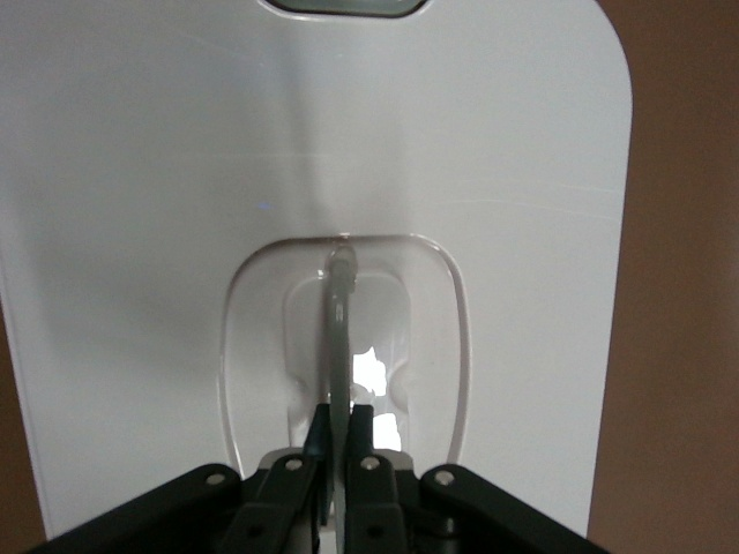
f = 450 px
[request] Along the viewing direction, how far away is pixel [327, 532]? Roughly is fine.
[reply] 147 mm
[request] Find the depth of the thin handle at pixel [341, 335]. Roughly is fine.
[reply] 189 mm
[request] In this picture, how far from the camera is pixel [218, 31]? Roughly is fine.
[reply] 177 mm
[request] Verify: pixel [256, 484] has smaller depth from the camera than pixel [670, 117]. (Y/N)
[reply] Y
